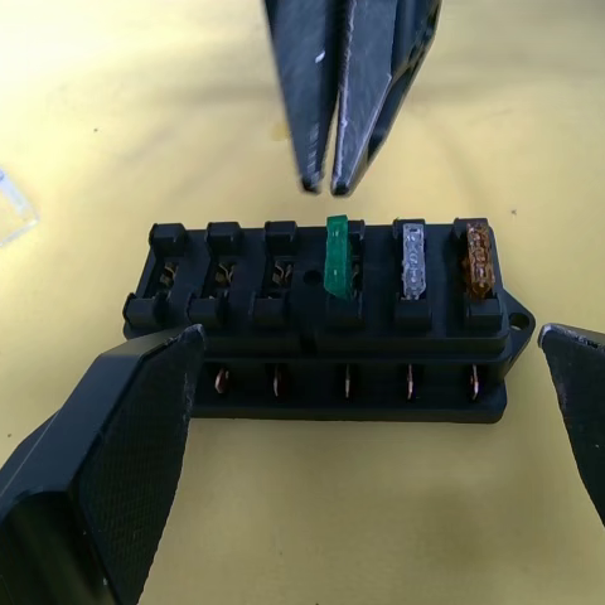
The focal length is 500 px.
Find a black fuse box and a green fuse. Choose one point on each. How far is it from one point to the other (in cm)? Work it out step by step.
Black fuse box: at (295, 352), depth ≈ 11.4 cm
Green fuse: at (338, 246), depth ≈ 11.3 cm
Offset in the image plane ≈ 2.6 cm
Depth offset = 11.4 - 11.3 = 0.1 cm
Distance = √(offset in the image plane² + depth offset²) = √(2.6² + 0.1²) = 2.6 cm
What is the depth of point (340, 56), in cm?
8.6
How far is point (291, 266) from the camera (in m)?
0.13
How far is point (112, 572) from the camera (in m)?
0.06
